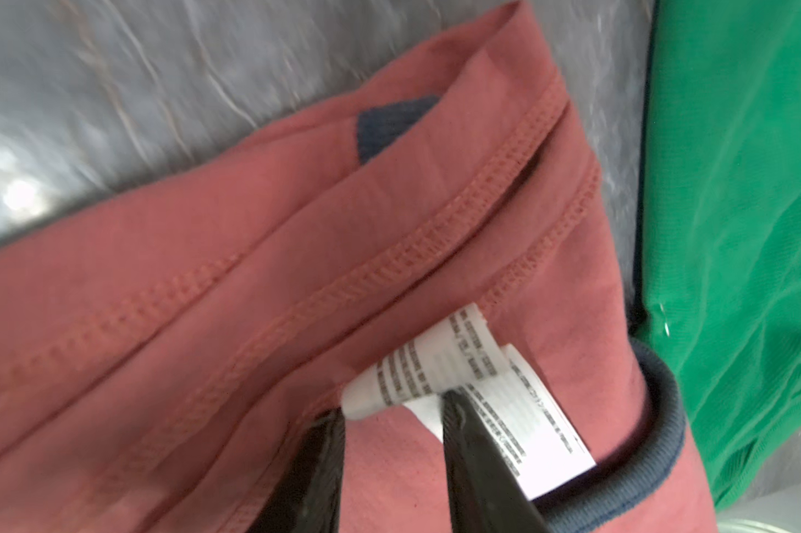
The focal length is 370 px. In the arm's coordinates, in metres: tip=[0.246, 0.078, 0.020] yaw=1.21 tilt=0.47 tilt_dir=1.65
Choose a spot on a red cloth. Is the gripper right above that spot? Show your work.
Red cloth: pixel (153, 299)
Where the gripper would land: (383, 409)
Error right in the image ≈ -0.047 m
Error up in the image ≈ 0.042 m
Image right, in the arm's axes = (cos(yaw), sin(yaw)) = (cos(1.21), sin(1.21)) = (0.353, 0.936)
Image up, in the arm's axes = (-sin(yaw), cos(yaw)) = (-0.936, 0.353)
Move = error right × image right + error up × image up = -0.047 × (0.353, 0.936) + 0.042 × (-0.936, 0.353) = (-0.056, -0.029) m
New position = tip + move = (0.246, 0.078) + (-0.056, -0.029) = (0.190, 0.049) m
Distance to move = √((-0.056)² + (-0.029)²) = 0.063 m
Lined up (within 0.02 m)? 0.063 ≥ 0.02, so no
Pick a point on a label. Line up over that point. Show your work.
Label: pixel (466, 376)
Where the gripper would land: (383, 409)
Error right in the image ≈ 0.013 m
Error up in the image ≈ 0.020 m
Image right, in the arm's axes = (cos(yaw), sin(yaw)) = (cos(1.21), sin(1.21)) = (0.353, 0.936)
Image up, in the arm's axes = (-sin(yaw), cos(yaw)) = (-0.936, 0.353)
Move = error right × image right + error up × image up = 0.013 × (0.353, 0.936) + 0.020 × (-0.936, 0.353) = (-0.014, 0.019) m
New position = tip + move = (0.246, 0.078) + (-0.014, 0.019) = (0.232, 0.097) m
Distance to move = √((-0.014)² + 0.019²) = 0.024 m
Lined up before the move (within 0.02 m)? 0.024 ≥ 0.02, so no
